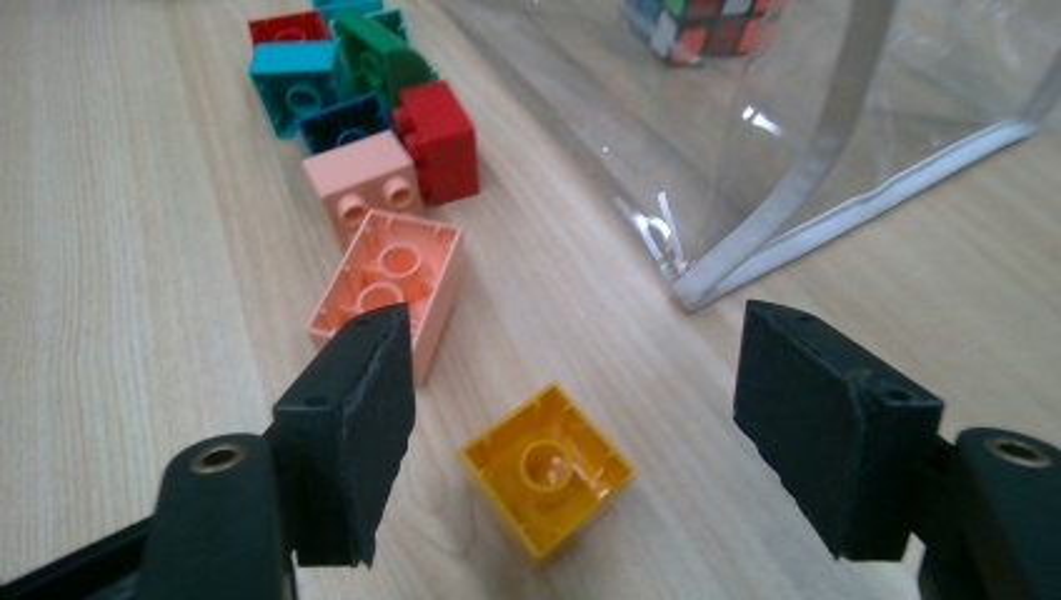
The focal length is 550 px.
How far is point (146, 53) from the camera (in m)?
0.261
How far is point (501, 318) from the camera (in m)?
0.183
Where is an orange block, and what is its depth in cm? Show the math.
Pixel: (404, 258)
Edge pixels: (338, 268), (450, 309)
Apparent span = √((450 − 338)² + (309 − 268)²) = 119 px
Real span ≈ 3.6 cm
Distance from the camera = focal length × real span / apparent span = 550 × 3.6 / 119 = 16.6 cm
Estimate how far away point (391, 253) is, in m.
0.170
